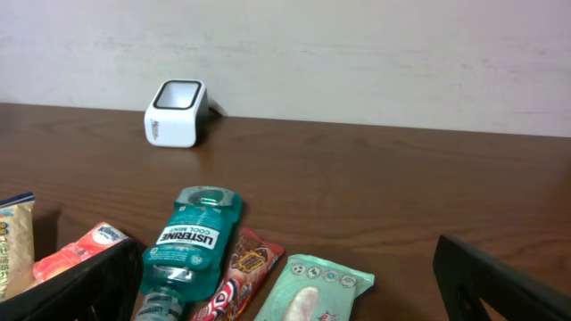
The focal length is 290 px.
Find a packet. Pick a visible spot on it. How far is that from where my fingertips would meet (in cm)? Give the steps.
Where the fingertips would meet: pixel (282, 265), depth ~ 9.5 cm
Packet: pixel (316, 290), depth ~ 22.9 cm
Forward = object depth - fingertip depth = 22.9 - 9.5 = 13.4 cm
Right of the fingertips ~ 2.7 cm
Down from the fingertips ~ 6.9 cm
Straight-line distance = sqrt(forward**2 + right**2 + down**2) = sqrt(13.4**2 + 2.7**2 + 6.9**2) = 15.3 cm
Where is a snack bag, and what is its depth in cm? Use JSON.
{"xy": [103, 236], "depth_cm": 28.1}
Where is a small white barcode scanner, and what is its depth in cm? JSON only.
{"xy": [177, 111], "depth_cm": 47.7}
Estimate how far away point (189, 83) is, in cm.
53.1
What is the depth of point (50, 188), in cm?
39.5
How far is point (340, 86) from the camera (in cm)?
56.7
